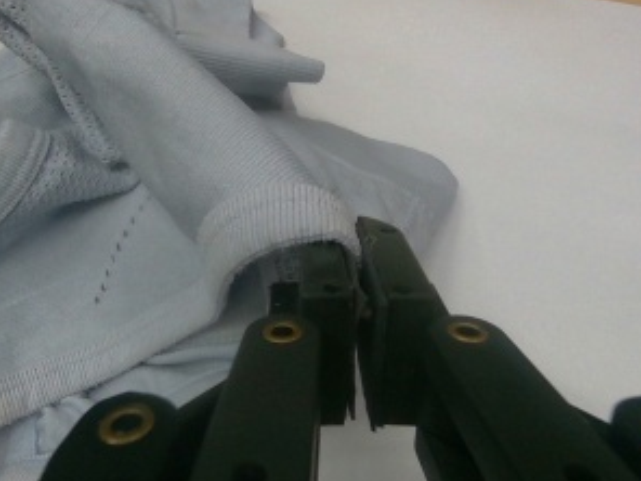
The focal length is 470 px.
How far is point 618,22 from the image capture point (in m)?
0.327

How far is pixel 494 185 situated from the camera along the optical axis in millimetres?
230

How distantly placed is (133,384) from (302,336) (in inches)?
3.59

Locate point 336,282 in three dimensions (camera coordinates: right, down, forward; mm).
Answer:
(3, 7, 82)

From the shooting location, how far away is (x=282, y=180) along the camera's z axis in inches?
3.86

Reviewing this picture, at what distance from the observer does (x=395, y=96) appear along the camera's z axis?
275 millimetres

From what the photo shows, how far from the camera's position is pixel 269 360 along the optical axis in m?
0.064

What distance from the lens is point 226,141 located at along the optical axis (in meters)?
0.115

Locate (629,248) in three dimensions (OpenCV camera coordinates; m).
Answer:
(0.133, 0.003, 0.207)

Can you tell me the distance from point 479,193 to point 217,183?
0.500 feet

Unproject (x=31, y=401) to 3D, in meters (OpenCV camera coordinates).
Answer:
(-0.086, 0.048, 0.136)

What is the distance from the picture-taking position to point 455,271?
19.9 cm

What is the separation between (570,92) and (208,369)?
10.17 inches

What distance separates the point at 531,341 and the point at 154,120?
6.07 inches

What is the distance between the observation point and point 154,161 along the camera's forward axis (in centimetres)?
14.6

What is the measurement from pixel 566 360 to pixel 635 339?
3.0cm

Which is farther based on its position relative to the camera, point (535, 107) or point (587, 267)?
point (535, 107)

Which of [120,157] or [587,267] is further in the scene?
[587,267]

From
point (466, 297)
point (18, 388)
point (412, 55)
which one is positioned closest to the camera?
point (18, 388)

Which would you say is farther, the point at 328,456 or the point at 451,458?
the point at 328,456

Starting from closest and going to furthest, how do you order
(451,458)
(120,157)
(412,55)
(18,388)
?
(451,458), (18,388), (120,157), (412,55)

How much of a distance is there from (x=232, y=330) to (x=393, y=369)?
6.7 centimetres

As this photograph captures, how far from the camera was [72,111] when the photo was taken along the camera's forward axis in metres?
0.170
